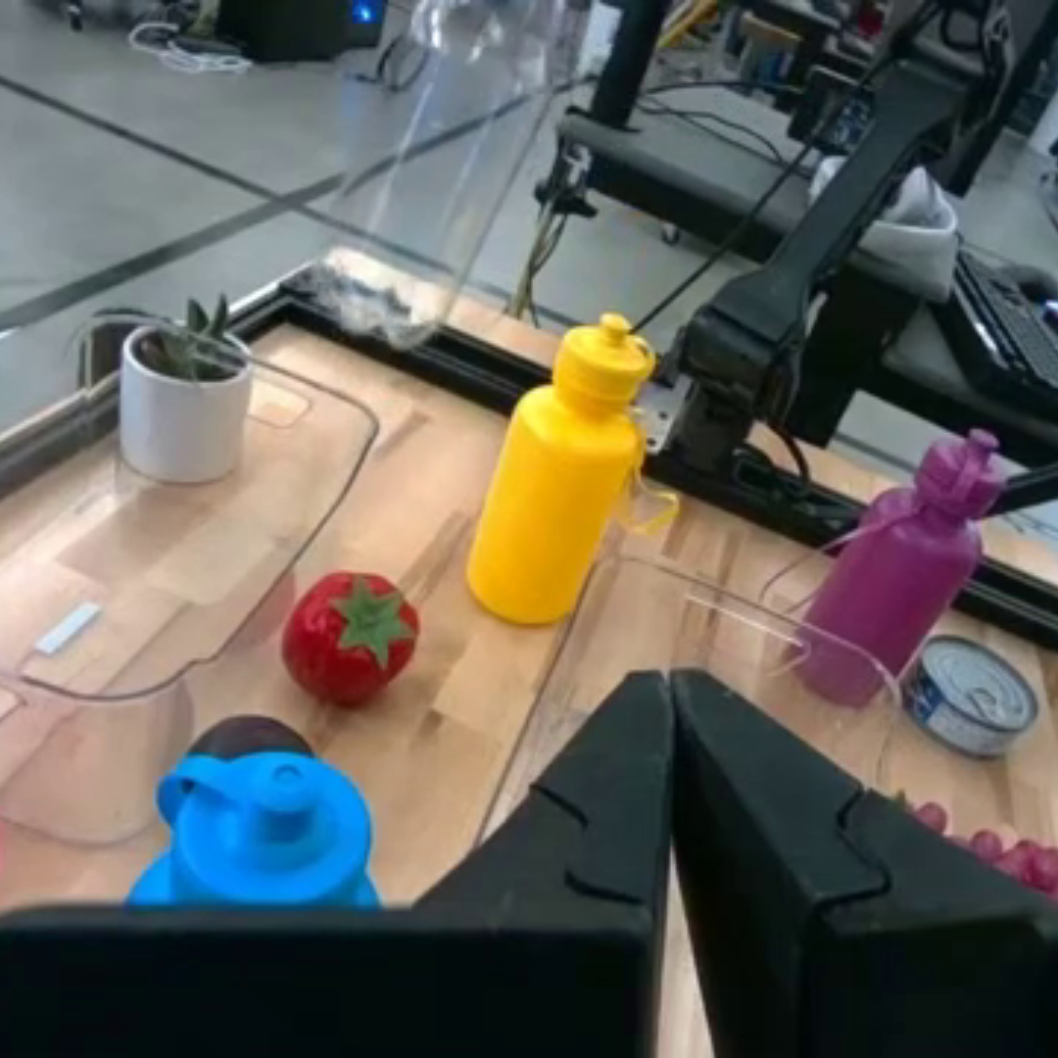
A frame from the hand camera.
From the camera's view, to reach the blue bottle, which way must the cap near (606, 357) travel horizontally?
left

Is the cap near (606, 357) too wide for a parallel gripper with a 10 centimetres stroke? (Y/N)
N.

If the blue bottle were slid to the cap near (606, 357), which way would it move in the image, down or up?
up

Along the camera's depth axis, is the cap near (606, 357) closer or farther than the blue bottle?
farther

